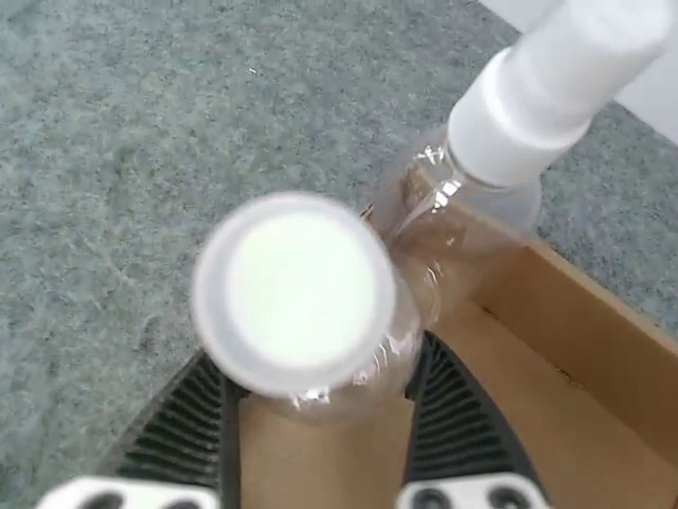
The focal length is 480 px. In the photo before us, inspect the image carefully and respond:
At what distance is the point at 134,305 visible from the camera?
185 millimetres

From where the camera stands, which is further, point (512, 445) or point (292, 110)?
point (292, 110)

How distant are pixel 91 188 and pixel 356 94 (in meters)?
0.14

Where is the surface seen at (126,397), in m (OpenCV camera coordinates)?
(-0.080, 0.051, 0.172)

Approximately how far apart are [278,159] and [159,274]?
0.252 ft

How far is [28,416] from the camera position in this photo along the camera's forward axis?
0.16 meters

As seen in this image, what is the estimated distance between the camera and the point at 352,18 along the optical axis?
0.917 ft

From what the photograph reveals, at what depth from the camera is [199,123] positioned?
226 mm

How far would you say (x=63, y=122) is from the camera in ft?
0.70

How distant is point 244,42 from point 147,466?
0.22 metres

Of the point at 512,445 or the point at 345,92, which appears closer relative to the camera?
the point at 512,445

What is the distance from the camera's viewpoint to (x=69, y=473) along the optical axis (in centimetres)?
15.9

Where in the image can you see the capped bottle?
[297, 309]

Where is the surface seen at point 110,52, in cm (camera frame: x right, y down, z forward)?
(-11.7, -10.0, 23.5)

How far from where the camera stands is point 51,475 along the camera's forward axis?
6.22 inches

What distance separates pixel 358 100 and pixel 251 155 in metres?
0.07

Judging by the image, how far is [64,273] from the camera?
18.6cm

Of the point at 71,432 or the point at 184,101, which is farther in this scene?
the point at 184,101
